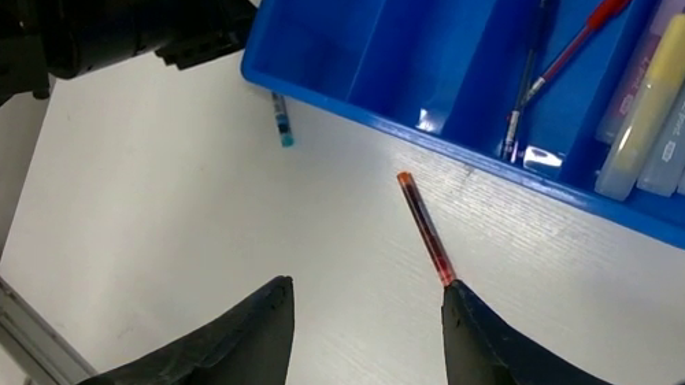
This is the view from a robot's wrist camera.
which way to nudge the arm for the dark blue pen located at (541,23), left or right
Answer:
Right
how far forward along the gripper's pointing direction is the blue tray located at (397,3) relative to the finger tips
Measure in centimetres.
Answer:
30.2 centimeters
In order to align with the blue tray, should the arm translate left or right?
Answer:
Right
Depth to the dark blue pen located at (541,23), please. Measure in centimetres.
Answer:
38.8 centimeters
